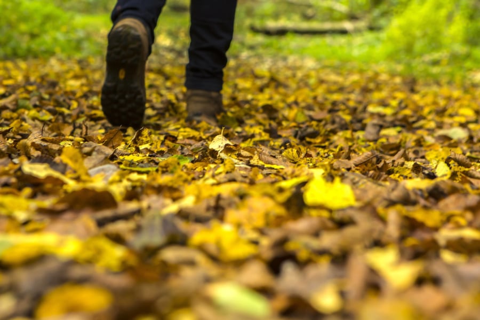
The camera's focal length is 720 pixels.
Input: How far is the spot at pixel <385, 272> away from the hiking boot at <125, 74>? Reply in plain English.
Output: Around 0.946 m, point to point.
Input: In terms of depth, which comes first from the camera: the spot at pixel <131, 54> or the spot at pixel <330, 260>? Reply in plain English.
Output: The spot at pixel <330, 260>, I think.
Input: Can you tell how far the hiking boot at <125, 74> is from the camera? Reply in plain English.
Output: I'd estimate 1.813 m.
